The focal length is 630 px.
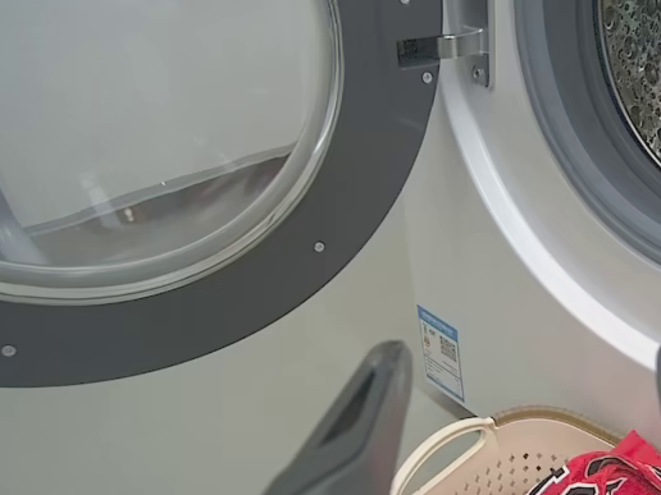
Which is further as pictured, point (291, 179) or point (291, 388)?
point (291, 388)

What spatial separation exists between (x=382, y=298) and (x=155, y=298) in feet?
1.651

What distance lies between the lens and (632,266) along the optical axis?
419 millimetres

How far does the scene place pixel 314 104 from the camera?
1.214 ft

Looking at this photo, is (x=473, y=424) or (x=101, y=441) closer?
(x=473, y=424)

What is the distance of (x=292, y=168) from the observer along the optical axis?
1.211 ft

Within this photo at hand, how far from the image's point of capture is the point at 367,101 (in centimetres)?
43.7

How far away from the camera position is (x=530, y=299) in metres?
0.497

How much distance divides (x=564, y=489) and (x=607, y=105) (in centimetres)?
28.1

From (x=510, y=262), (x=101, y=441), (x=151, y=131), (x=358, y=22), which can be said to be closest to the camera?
(x=151, y=131)

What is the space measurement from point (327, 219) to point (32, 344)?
191 mm

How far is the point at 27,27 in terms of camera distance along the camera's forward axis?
32.6cm

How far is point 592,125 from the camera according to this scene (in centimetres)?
43.4

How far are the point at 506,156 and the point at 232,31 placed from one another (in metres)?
0.228

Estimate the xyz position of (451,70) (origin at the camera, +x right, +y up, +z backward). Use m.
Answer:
(0.091, 0.134, -0.485)

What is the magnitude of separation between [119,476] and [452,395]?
349mm

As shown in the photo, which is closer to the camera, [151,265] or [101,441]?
[151,265]

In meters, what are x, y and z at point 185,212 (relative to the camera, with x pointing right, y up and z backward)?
(-0.072, 0.017, -0.362)

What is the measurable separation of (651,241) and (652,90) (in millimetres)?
304

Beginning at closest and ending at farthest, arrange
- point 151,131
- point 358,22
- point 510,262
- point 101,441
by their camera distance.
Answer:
point 151,131 → point 358,22 → point 510,262 → point 101,441

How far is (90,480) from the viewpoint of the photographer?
2.335 ft

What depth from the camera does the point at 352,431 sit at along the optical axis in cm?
8.3

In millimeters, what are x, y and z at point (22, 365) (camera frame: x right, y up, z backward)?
(-180, -72, -434)
